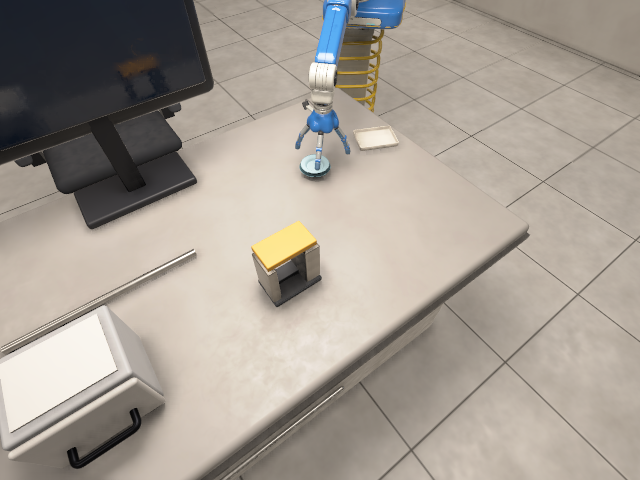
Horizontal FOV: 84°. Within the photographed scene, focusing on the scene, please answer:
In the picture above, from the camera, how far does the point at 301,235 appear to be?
87.1cm

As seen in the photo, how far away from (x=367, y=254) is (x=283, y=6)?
4.16 metres

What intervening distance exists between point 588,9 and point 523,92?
1.10 meters

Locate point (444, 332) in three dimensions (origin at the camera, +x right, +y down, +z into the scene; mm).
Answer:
(604, 449, 1725)

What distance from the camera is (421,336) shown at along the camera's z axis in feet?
5.62

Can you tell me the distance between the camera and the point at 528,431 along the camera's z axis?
1.47 m

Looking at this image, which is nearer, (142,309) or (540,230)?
(142,309)

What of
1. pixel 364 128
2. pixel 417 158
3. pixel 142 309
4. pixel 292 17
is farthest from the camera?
pixel 292 17

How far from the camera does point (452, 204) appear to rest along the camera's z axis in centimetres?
116.3

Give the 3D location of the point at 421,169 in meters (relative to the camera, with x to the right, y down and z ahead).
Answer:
(0.361, -0.251, 1.265)

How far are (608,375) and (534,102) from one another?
87.41 inches

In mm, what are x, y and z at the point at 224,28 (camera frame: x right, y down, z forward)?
(-1013, -2244, 3771)

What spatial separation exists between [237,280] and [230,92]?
8.208 ft

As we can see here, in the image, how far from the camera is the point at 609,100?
9.579ft

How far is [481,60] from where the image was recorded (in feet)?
10.93

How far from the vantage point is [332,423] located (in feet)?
4.88

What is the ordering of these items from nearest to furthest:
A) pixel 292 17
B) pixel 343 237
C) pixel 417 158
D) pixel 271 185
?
pixel 343 237 < pixel 271 185 < pixel 417 158 < pixel 292 17

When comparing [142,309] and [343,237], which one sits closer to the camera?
[142,309]

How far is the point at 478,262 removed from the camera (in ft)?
3.38

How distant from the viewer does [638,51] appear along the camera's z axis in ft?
10.03

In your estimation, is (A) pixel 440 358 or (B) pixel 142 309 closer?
(B) pixel 142 309

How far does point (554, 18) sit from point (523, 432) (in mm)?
3822

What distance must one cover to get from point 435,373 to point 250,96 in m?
2.53
